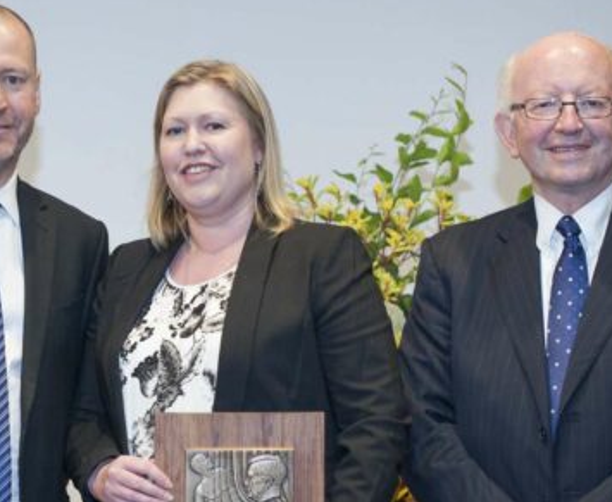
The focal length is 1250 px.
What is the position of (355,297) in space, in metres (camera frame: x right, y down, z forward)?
(0.09, 0.09, 2.37)

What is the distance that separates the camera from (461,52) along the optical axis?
17.5 feet

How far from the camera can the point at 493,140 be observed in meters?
5.30

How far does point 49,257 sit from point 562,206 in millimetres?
1040

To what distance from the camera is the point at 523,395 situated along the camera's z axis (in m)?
2.27

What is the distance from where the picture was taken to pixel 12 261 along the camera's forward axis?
2552mm

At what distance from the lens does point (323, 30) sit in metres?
5.36

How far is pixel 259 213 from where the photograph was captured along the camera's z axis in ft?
8.33

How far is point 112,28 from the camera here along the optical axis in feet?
17.7

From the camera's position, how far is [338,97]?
17.6 ft

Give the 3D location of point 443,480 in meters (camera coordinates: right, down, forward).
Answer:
(0.25, 0.41, 2.25)

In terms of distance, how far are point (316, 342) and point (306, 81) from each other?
3.14 meters

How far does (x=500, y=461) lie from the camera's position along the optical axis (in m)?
2.27

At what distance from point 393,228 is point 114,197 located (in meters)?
1.97

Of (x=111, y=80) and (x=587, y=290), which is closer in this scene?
(x=587, y=290)

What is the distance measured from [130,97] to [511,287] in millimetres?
3283

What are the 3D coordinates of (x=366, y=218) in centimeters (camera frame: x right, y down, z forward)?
(18, -10, 380)

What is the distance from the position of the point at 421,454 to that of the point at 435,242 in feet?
1.50

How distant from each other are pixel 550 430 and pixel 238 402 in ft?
1.84

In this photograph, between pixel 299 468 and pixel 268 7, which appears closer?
pixel 299 468

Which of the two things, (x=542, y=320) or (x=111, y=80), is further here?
(x=111, y=80)
